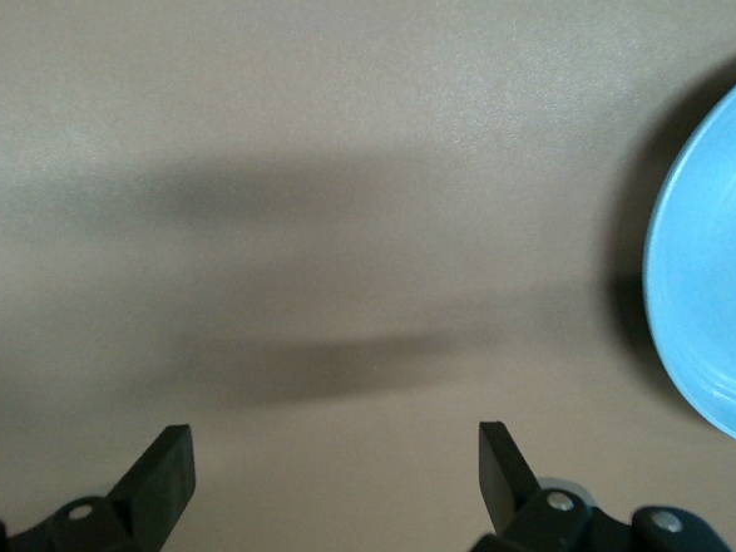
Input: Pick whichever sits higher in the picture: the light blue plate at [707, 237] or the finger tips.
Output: the light blue plate at [707, 237]
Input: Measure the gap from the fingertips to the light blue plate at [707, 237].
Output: 187mm
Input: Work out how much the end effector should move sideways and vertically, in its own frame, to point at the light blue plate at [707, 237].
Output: right by 166mm, up by 60mm
